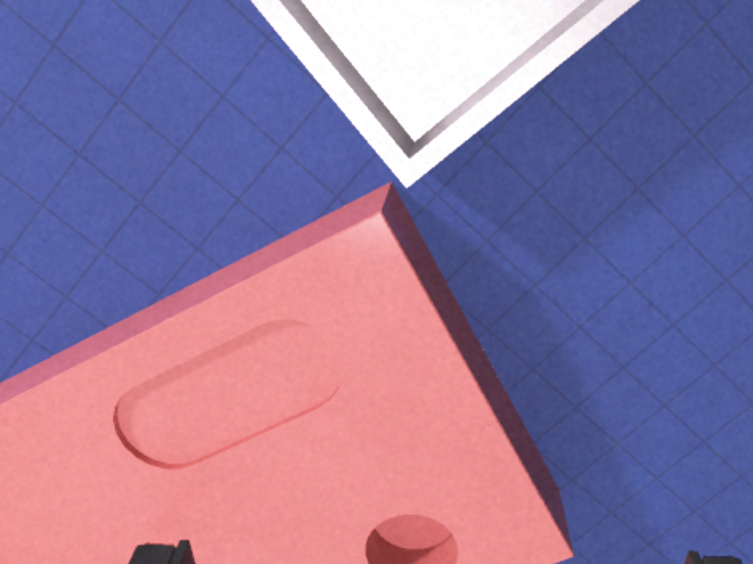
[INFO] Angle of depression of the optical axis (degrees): 68 degrees
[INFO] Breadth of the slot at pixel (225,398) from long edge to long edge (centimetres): 3.2cm
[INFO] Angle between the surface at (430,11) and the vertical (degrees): 90 degrees
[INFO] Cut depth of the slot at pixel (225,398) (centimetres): 0.3cm
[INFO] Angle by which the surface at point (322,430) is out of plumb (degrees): 90 degrees
